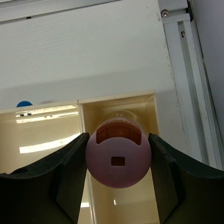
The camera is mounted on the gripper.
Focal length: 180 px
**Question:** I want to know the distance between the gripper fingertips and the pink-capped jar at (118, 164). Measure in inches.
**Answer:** 1.3in

